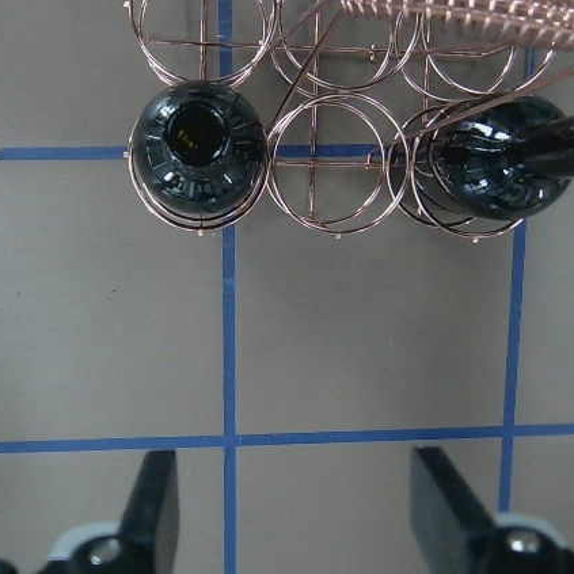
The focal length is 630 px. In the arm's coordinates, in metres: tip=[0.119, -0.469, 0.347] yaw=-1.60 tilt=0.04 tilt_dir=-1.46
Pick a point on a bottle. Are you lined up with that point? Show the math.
Bottle: at (509, 159)
Spot straight below the gripper: (244, 282)
Error right in the image ≈ 0.131 m
Error up in the image ≈ 0.087 m
Image right, in the arm's axes = (cos(yaw), sin(yaw)) = (cos(-1.60), sin(-1.60)) = (-0.029, -1.000)
Image up, in the arm's axes = (-sin(yaw), cos(yaw)) = (1.000, -0.029)
Move = error right × image right + error up × image up = 0.131 × (-0.029, -1.000) + 0.087 × (1.000, -0.029) = (0.083, -0.134) m
New position = tip + move = (0.119, -0.469) + (0.083, -0.134) = (0.202, -0.603) m
Length of the move = √(0.083² + (-0.134)²) = 0.158 m
Lined up (within 0.02 m)? 0.158 ≥ 0.02, so no
